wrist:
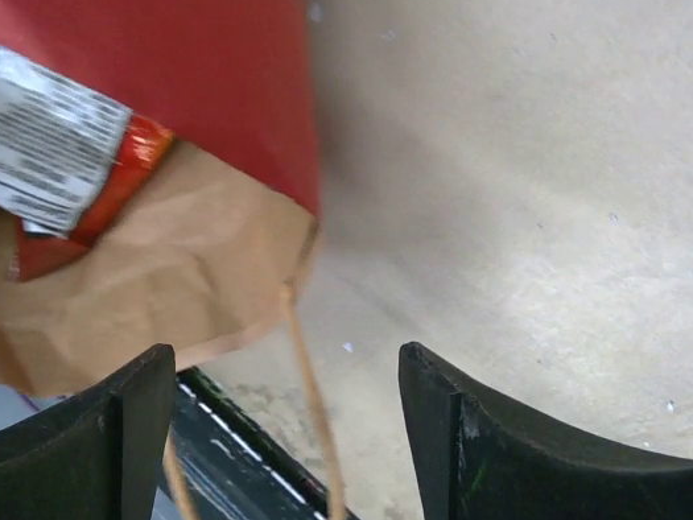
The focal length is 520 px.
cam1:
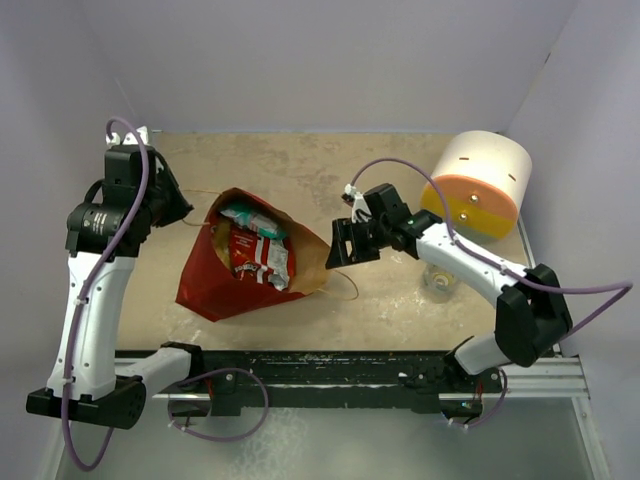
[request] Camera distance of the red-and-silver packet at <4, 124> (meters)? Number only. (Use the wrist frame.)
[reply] 0.195
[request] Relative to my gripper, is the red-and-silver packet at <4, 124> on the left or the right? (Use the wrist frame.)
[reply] left
